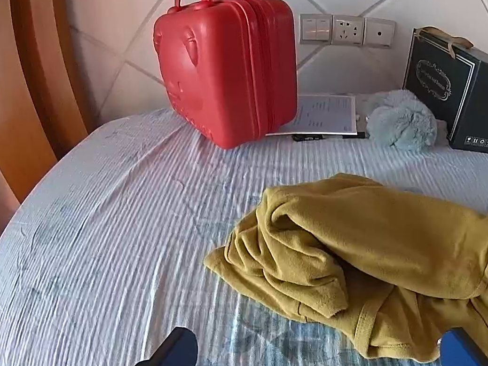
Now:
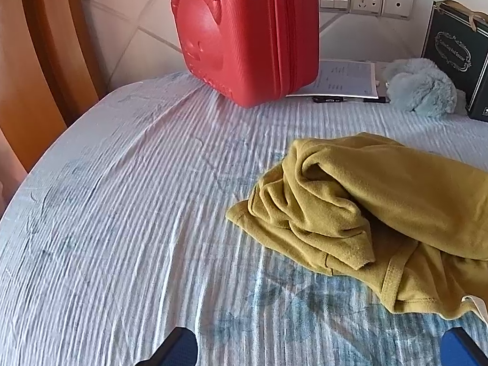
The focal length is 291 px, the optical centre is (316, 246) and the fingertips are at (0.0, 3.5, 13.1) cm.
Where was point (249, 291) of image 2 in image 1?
[226, 338]
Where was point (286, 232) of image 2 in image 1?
[260, 280]
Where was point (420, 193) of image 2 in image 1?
[395, 236]
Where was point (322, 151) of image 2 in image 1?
[290, 202]
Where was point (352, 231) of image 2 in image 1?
[324, 279]
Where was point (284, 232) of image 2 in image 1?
[258, 280]
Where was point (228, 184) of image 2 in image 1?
[207, 229]
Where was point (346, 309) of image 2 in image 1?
[320, 356]
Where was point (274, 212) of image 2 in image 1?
[248, 261]
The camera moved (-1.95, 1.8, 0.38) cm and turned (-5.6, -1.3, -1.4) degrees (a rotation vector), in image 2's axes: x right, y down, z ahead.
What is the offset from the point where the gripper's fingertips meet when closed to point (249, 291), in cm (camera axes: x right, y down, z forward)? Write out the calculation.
Same point in image 1: (226, 338)
Lens distortion: too large to triangulate
Depth by eye ~ 26.0 cm
Right of the camera ~ -6.2 cm
Down from the camera ~ 4.1 cm
Offset = (right, down, depth) - fingertips = (-6.2, 4.1, 26.0) - (0.0, 3.5, 13.1) = (-6.2, 0.6, 12.9) cm
Between the fingers? no
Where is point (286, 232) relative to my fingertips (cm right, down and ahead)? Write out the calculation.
Same point in image 1: (260, 280)
Lens distortion: too large to triangulate
Depth by eye ~ 27.6 cm
Right of the camera = (x - centre x) * depth / focal length = (286 - 316) * 27.6 / 291 = -2.8 cm
Down from the camera = (y - centre y) * depth / focal length = (232 - 246) * 27.6 / 291 = -1.3 cm
Offset = (right, down, depth) - fingertips = (-2.8, -1.3, 27.6) - (0.0, 3.5, 13.1) = (-2.8, -4.8, 14.5) cm
Between the fingers? no
